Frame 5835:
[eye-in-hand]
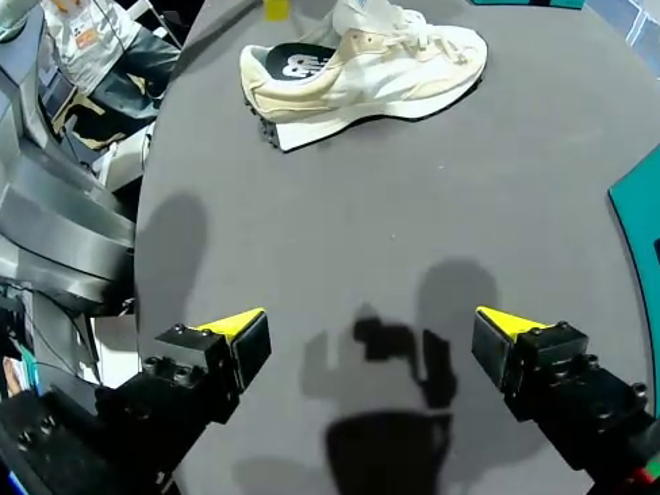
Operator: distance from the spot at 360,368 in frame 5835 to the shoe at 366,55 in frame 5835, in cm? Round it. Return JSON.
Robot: {"answer_cm": 29}
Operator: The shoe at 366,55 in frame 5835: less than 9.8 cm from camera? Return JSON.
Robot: {"answer": false}
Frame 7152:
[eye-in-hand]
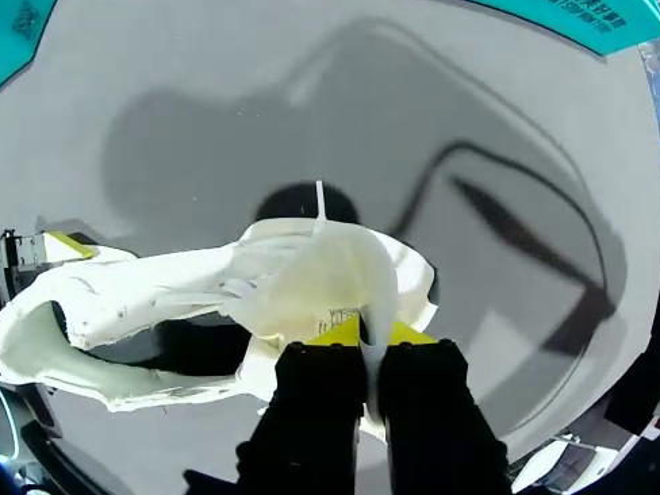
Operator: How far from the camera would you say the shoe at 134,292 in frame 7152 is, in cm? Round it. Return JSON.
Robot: {"answer_cm": 16}
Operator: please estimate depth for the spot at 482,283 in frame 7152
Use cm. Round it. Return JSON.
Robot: {"answer_cm": 22}
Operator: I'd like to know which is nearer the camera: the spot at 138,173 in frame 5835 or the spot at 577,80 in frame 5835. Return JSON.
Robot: {"answer": "spot at 577,80 in frame 5835"}
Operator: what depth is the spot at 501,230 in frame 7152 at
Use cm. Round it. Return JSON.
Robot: {"answer_cm": 21}
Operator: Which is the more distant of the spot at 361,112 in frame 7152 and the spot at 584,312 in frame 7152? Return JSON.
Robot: {"answer": "spot at 584,312 in frame 7152"}
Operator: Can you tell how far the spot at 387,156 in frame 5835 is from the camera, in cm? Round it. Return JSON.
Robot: {"answer_cm": 29}
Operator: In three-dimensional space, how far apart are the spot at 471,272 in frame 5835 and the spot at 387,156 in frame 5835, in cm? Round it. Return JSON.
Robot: {"answer_cm": 15}
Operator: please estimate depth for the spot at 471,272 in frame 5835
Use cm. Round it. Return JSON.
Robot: {"answer_cm": 24}
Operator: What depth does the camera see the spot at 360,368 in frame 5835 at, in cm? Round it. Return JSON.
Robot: {"answer_cm": 24}
